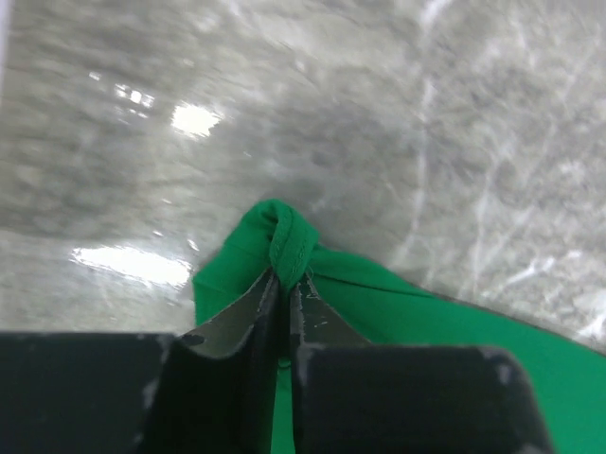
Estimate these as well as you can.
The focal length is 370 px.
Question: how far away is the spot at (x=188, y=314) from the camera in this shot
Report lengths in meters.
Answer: 0.163m

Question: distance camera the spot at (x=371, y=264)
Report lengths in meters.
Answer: 0.167m

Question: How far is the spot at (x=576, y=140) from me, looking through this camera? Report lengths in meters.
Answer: 0.171m

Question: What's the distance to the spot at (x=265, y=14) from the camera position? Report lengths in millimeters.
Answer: 141mm

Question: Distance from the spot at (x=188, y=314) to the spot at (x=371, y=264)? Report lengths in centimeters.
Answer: 8.4cm

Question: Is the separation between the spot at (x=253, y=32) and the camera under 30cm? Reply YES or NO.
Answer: YES

